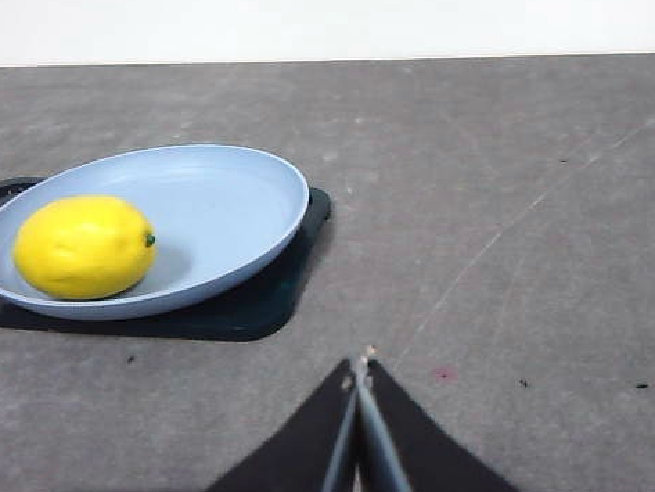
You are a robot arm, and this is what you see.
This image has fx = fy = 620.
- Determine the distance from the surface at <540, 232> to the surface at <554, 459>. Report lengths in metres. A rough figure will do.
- 0.18 m
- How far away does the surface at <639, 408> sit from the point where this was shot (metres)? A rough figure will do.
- 0.27 m
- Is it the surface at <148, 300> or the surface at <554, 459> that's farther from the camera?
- the surface at <148, 300>
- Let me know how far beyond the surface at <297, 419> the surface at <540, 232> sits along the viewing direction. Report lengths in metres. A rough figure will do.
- 0.30 m
